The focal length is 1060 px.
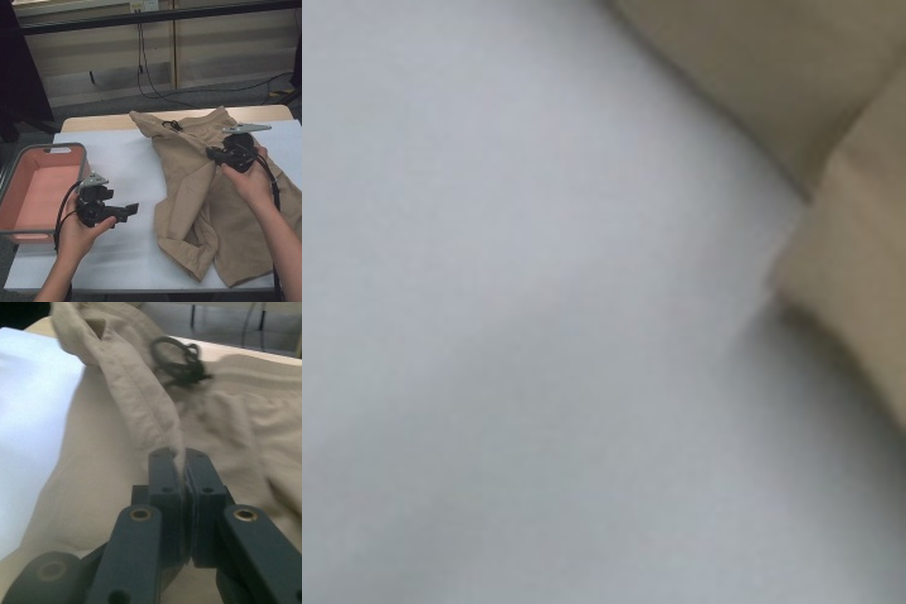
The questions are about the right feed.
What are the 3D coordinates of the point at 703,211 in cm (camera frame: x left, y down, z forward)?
(-1.9, -1.8, 20.8)

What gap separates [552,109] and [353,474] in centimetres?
8.7

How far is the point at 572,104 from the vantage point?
0.213 meters

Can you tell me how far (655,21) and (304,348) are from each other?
10.5cm

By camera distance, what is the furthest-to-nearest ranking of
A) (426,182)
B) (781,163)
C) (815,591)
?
1. (781,163)
2. (426,182)
3. (815,591)

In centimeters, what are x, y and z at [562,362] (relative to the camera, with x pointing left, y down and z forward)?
(0.8, 1.0, 18.2)

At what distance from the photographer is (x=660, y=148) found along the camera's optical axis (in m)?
0.214

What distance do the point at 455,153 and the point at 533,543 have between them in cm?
7.6

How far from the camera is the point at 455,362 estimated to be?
0.176 meters

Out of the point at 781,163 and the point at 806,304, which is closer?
the point at 806,304

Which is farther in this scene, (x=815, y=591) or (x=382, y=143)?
(x=382, y=143)

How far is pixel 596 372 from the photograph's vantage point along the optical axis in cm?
18.2

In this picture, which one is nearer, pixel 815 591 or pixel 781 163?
pixel 815 591

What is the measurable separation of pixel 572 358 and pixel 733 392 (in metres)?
0.029

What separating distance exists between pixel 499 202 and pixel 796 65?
0.063 metres

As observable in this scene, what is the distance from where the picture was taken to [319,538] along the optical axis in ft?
0.505

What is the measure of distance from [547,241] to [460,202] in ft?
0.058

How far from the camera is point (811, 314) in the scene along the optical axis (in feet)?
0.663

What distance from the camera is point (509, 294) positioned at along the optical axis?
0.185 meters

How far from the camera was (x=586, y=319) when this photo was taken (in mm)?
188

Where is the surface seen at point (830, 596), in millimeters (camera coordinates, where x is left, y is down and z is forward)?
(-36, 47, 173)

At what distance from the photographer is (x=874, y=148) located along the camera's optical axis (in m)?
0.197

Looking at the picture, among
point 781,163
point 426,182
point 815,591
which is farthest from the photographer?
point 781,163
